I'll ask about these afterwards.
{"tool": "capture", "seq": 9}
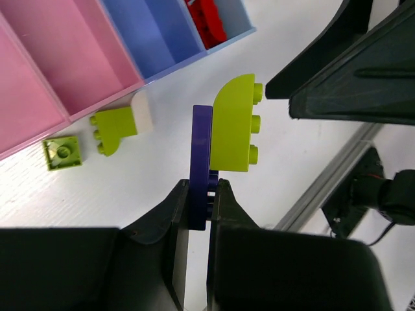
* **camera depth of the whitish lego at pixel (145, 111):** 283 millimeters
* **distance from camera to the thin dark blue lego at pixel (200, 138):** 124 millimeters
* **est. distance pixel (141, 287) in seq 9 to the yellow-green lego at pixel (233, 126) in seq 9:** 89 millimeters
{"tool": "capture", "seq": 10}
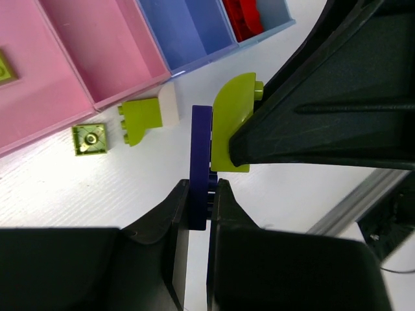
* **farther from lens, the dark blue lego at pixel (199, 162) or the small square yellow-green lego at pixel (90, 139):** the small square yellow-green lego
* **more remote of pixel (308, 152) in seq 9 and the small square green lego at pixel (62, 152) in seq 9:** pixel (308, 152) in seq 9
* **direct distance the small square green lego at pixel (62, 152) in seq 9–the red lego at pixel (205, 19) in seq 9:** 222 millimeters
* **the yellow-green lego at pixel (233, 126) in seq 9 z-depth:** 123 millimeters
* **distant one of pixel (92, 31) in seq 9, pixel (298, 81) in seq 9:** pixel (92, 31) in seq 9
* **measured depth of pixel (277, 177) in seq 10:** 374 millimeters
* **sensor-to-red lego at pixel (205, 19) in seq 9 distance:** 304 millimeters
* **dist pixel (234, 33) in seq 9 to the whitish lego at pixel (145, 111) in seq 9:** 148 millimeters
